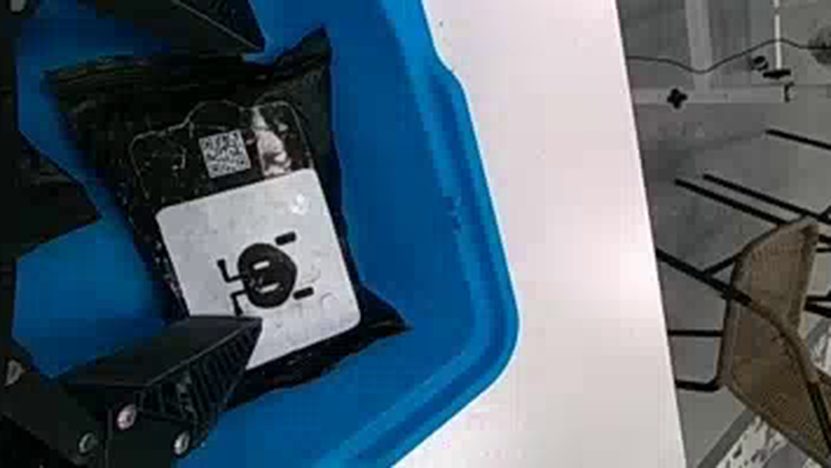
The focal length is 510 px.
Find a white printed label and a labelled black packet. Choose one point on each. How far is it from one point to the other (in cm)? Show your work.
White printed label: at (251, 239), depth ≈ 17.8 cm
Labelled black packet: at (129, 99), depth ≈ 16.6 cm
Gap across the image ≈ 5.9 cm
Depth gap = 17.8 - 16.6 = 1.2 cm
Straight-line distance = √(gap across the image² + depth gap²) = √(5.9² + 1.2²) = 6.0 cm
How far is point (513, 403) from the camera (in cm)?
32.5
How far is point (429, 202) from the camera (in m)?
0.193
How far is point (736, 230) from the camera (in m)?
2.026
